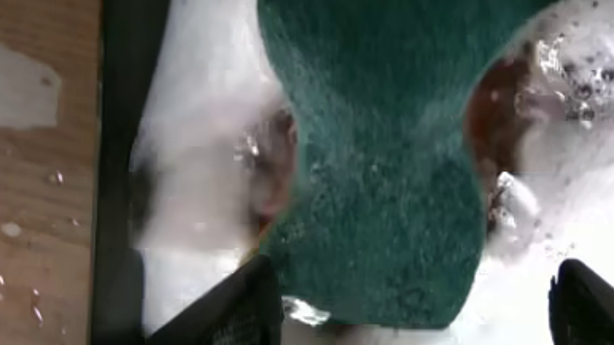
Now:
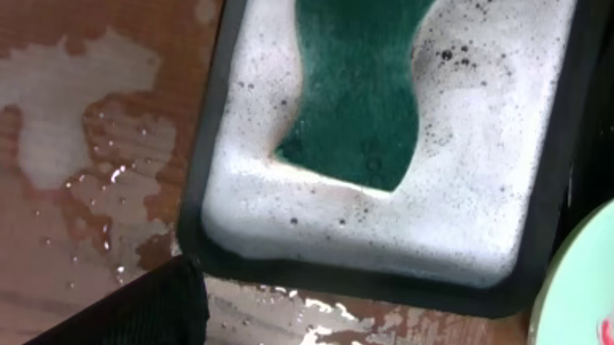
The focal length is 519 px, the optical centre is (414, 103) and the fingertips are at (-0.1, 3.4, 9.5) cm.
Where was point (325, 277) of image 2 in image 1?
out of view
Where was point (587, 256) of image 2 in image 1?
out of view
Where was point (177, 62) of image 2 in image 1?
[87, 84]
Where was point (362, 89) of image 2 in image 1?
[385, 193]
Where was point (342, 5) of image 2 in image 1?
[342, 34]
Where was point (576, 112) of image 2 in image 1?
out of view
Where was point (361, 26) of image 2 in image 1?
[379, 80]
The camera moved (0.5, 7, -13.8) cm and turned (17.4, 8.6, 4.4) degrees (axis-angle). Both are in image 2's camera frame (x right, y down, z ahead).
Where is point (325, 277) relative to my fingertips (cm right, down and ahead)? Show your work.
Same point in image 1: out of view, so can't triangulate
Estimated depth ≈ 27.4 cm
Right of the camera = (x − centre x) × depth / focal length = (325 − 414) × 27.4 / 519 = -4.7 cm
Down from the camera = (y − centre y) × depth / focal length = (277 − 103) × 27.4 / 519 = 9.2 cm
From the fingertips = (right, down, depth) − fingertips = (-4.7, 9.2, 27.4) − (-0.1, 3.4, 9.5) = (-4.6, 5.8, 17.9) cm
Between the fingers? no
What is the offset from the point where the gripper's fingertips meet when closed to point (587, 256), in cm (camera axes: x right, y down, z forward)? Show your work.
Same point in image 1: out of view, so can't triangulate
Estimated depth ≈ 29.9 cm
Right of the camera ≈ 10.1 cm
Down from the camera ≈ 8.9 cm
From the fingertips = (right, down, depth) − fingertips = (10.1, 8.9, 29.9) − (-0.1, 3.4, 9.5) = (10.2, 5.5, 20.4) cm
Between the fingers? no
